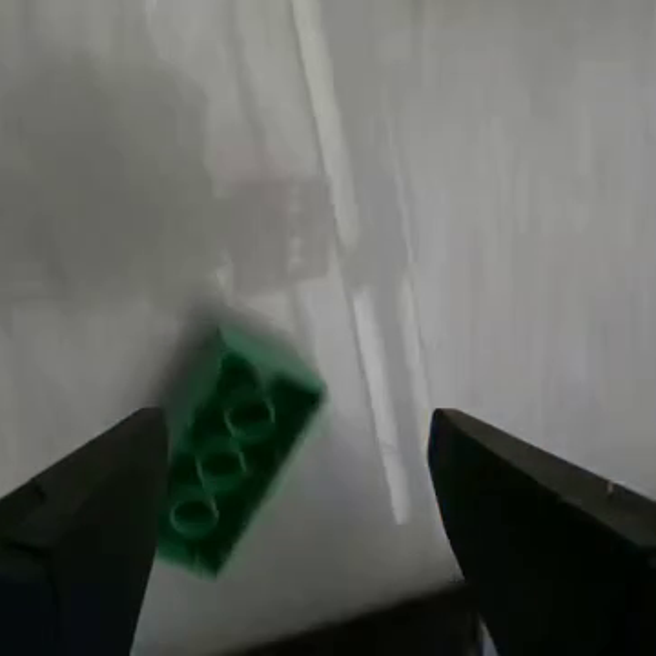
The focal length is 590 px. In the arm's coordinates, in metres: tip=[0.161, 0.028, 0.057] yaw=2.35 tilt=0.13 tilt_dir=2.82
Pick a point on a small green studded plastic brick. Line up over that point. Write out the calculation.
Small green studded plastic brick: at (239, 410)
Spot straight below the gripper: (255, 325)
Gap right in the picture: about -0.006 m
Gap up in the picture: about -0.019 m
Picture right, in the arm's axes = (cos(yaw), sin(yaw)) = (cos(2.35), sin(2.35)) = (-0.703, 0.711)
Picture up, in the arm's axes = (-sin(yaw), cos(yaw)) = (-0.711, -0.703)
Move = gap right * picture right + gap up * picture up = -0.006 * (-0.703, 0.711) + (-0.019) * (-0.711, -0.703) = (0.018, 0.009) m
Target = tip + move = (0.161, 0.028) + (0.018, 0.009) = (0.179, 0.037) m
Length of the move = sqrt(0.018^2 + 0.009^2) = 0.02012 m
Lined up already (within 0.02 m)? 0.02012 >= 0.02, so no
